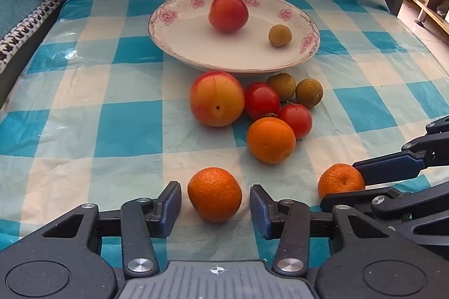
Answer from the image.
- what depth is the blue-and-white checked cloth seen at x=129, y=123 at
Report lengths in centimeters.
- 21cm or so.
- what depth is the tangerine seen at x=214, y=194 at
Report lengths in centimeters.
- 14cm or so.
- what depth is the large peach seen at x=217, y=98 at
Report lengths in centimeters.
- 18cm or so.
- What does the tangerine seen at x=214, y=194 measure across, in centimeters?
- The tangerine seen at x=214, y=194: about 3cm.
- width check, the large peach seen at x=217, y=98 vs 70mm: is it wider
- No
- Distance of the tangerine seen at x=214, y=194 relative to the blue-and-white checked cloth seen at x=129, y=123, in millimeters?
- approx 110mm
